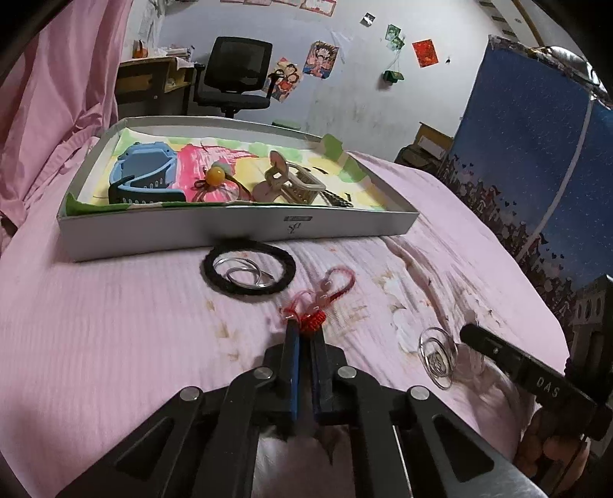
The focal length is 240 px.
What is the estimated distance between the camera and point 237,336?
0.335ft

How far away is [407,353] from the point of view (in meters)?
0.141

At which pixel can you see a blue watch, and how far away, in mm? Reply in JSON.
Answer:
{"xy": [146, 174], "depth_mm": 127}

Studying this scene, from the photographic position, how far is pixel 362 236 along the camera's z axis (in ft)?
0.771

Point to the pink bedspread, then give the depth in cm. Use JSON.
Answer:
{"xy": [115, 337], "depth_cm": 7.7}

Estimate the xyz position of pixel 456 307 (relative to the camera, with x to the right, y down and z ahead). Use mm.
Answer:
(154, 41, 198)

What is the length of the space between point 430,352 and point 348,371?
11.3cm

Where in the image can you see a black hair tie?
[249,268]

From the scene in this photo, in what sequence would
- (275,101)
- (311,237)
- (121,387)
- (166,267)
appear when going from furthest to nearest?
(275,101) → (311,237) → (166,267) → (121,387)

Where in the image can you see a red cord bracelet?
(320, 303)

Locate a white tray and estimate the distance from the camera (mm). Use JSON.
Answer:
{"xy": [238, 226], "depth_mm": 148}

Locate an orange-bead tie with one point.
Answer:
(215, 176)

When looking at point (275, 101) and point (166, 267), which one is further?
point (275, 101)

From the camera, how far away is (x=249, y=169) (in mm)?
257

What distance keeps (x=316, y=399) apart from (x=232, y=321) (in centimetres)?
5.7

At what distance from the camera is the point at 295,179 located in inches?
7.68

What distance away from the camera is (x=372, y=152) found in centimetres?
234.5

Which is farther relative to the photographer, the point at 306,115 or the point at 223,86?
the point at 306,115

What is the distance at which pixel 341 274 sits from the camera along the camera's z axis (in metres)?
0.170

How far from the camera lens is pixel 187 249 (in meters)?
0.139

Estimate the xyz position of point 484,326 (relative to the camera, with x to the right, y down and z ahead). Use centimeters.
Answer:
(19.0, 6.3, 18.7)

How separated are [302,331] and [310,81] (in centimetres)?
225.6

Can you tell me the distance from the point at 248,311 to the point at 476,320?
0.721 feet
